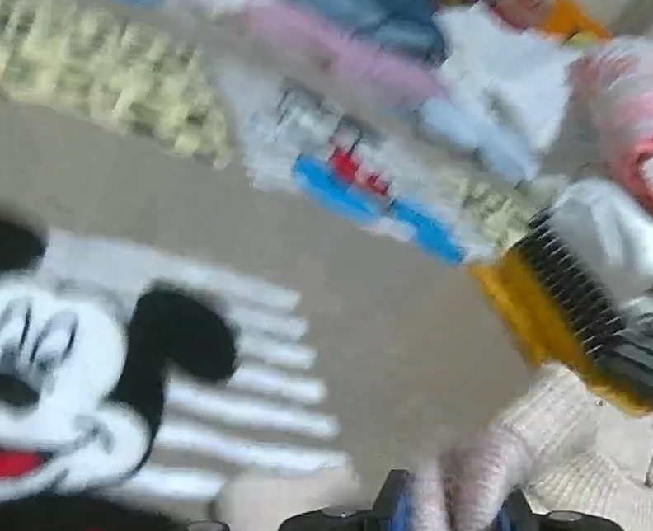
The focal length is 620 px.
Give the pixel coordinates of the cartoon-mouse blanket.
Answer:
(37,357)

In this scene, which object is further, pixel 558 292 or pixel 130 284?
pixel 558 292

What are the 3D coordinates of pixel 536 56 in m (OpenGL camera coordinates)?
(0.453, 0.487, -1.289)

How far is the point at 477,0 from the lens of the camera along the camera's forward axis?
1.522m

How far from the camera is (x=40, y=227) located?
0.290 meters

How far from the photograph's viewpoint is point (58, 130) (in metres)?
0.378

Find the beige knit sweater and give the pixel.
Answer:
[581,439]

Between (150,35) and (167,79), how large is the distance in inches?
5.48

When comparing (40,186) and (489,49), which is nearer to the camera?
(40,186)

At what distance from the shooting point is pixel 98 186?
0.348 m

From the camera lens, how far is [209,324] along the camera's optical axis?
294 millimetres

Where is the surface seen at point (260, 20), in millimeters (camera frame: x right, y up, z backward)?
(-121, 404, -962)

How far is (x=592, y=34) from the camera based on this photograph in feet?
5.322

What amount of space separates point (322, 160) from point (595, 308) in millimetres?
298

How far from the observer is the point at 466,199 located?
75.7 centimetres

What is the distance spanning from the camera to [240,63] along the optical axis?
0.738 meters

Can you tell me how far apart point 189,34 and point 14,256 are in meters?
0.550

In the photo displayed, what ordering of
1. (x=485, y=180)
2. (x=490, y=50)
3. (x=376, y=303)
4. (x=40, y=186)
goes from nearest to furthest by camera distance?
(x=40, y=186)
(x=376, y=303)
(x=485, y=180)
(x=490, y=50)

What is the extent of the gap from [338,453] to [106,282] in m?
0.135
